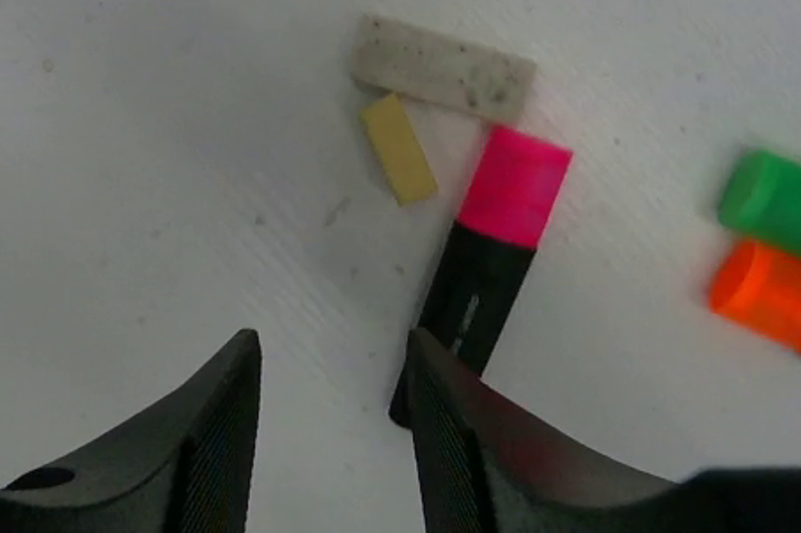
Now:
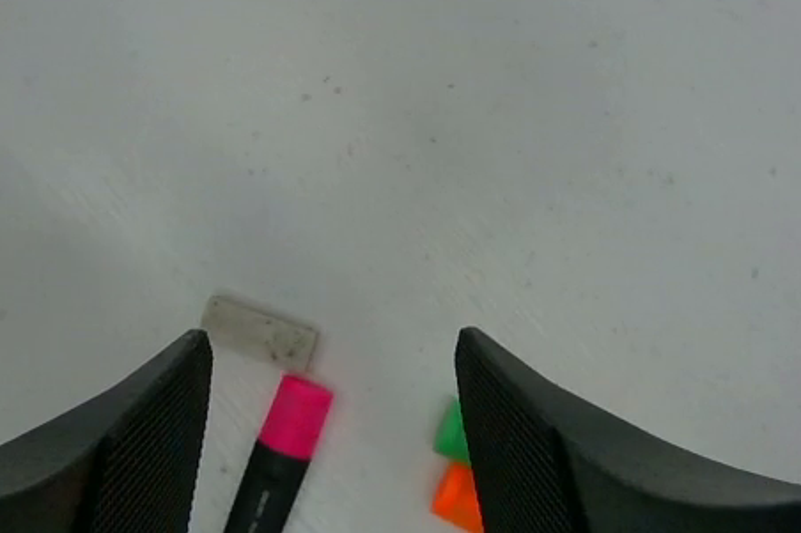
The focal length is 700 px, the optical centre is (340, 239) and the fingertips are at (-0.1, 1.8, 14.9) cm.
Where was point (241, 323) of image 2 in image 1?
[419, 54]
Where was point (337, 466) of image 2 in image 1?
[573, 253]
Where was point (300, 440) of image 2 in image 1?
[520, 220]
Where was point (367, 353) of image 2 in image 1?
[615, 87]
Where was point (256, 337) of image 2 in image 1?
[443, 74]
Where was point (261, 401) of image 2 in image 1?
[457, 168]
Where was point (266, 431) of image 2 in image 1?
[469, 211]
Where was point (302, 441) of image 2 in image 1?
[523, 222]
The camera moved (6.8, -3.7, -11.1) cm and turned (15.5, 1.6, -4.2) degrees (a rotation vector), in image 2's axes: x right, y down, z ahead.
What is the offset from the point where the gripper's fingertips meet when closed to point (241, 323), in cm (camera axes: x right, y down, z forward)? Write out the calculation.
In image 1: (419, 54)
Lens distortion: small
Corrected for the turn = (419, 54) rotated by (-15.5, -1.6, 4.2) degrees = (403, 253)
Disparity in x = 403 − 241 = 162 px
Pixels from centre = 403 − 340 = 63 px
Depth = (focal length × move right − pixels from centre × move ahead) / disparity = (700 × 6.8 − 63 × (-11.1)) / 162 = (4760 − (-699.3)) / 162 = 5459.3 / 162 = 33.7 cm
Right of the camera = (x − centre x) × depth / focal length = (241 − 340) × 33.7 / 700 = -4.8 cm
Down from the camera = (y − centre y) × depth / focal length = (323 − 239) × 33.7 / 700 = 4.0 cm
From the fingertips = (right, down, depth) − fingertips = (-4.8, 4.0, 33.7) − (-0.1, 1.8, 14.9) = (-4.7, 2.2, 18.8) cm
Is that point where the fingertips would close? no
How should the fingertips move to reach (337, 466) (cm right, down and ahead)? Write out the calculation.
In image 1: (573, 253)
Lens distortion: small
Corrected for the turn = (573, 253) rotated by (-15.5, -1.6, 4.2) degrees = (553, 465)
Disparity in x = 553 − 337 = 216 px
Pixels from centre = 553 − 340 = 213 px
Depth = (focal length × move right − pixels from centre × move ahead) / disparity = (700 × 6.8 − 213 × (-11.1)) / 216 = (4760 − (-2364.3)) / 216 = 7124.3 / 216 = 33.0 cm
Right of the camera = (x − centre x) × depth / focal length = (337 − 340) × 33.0 / 700 = -0.1 cm
Down from the camera = (y − centre y) × depth / focal length = (466 − 239) × 33.0 / 700 = 10.7 cm
From the fingertips = (right, down, depth) − fingertips = (-0.1, 10.7, 33.0) − (-0.1, 1.8, 14.9) = (0.0, 8.9, 18.1) cm
Is that point where the fingertips would close? no
